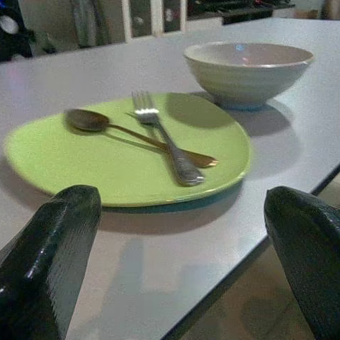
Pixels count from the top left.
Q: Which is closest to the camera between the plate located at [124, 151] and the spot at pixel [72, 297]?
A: the spot at pixel [72, 297]
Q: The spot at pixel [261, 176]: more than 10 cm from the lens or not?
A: yes
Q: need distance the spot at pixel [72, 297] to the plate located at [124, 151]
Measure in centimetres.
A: roughly 19.7 cm
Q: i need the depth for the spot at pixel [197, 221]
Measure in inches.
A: roughly 7.8 in
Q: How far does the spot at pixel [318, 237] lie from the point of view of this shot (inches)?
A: roughly 2.8 in
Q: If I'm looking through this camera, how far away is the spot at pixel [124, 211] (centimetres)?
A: roughly 20.4 cm
